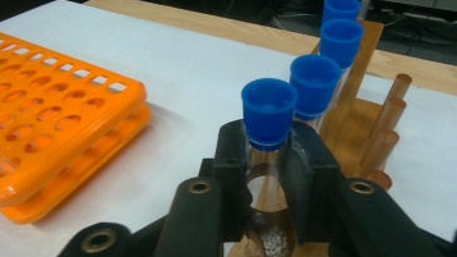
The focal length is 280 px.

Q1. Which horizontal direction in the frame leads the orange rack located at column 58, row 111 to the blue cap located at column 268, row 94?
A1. right

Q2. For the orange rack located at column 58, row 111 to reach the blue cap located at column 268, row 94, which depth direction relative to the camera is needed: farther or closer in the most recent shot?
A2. closer

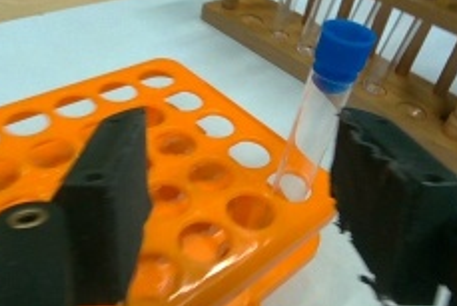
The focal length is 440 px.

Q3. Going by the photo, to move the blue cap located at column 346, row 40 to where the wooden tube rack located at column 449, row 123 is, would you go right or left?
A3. right

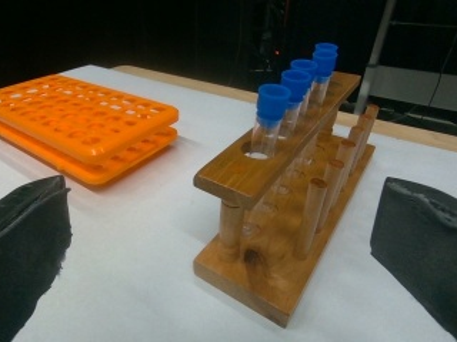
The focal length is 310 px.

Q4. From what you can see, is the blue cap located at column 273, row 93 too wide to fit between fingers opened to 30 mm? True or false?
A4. false

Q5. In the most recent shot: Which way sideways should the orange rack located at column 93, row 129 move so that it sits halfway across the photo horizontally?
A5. right

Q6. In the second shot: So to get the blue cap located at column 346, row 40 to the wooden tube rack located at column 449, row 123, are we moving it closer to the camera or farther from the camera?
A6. farther

